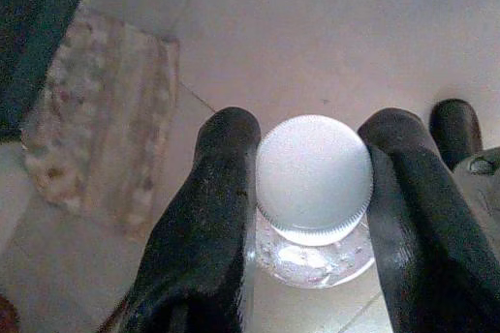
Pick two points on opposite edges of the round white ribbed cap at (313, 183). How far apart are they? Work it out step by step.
Real span ≈ 3.0 cm
Opposite edges: (313, 115), (313, 245)
Span in pixels = 245 - 115 = 130 px
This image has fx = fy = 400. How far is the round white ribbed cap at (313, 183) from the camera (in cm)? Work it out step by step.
Depth = focal length * real span / span in pixels = 400 * 3.0 / 130 = 9.2 cm
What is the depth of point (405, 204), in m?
0.070
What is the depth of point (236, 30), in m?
0.679
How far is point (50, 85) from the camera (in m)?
0.799
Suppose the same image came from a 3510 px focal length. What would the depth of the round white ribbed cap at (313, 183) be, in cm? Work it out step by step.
Depth = focal length * real span / span in pixels = 3510 * 3.0 / 130 = 81.0 cm
